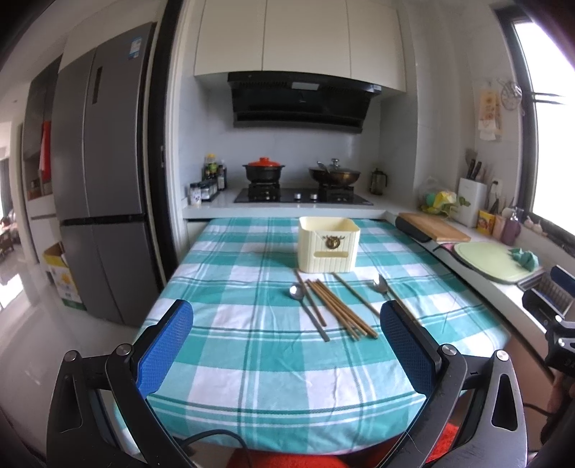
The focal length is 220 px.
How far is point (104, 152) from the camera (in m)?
0.78
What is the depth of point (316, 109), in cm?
125.5
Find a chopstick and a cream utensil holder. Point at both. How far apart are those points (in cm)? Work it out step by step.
Chopstick: pixel (324, 324), depth ≈ 42.1 cm
Cream utensil holder: pixel (328, 242), depth ≈ 57.3 cm
Difference in the image plane ≈ 16.5 cm
Depth difference = 57.3 − 42.1 = 15.2 cm
Straight-line distance = √(difference in the image plane² + depth difference²) = √(16.5² + 15.2²) = 22.4 cm
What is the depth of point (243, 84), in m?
1.03
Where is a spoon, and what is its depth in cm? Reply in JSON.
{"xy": [296, 291], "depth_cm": 50.2}
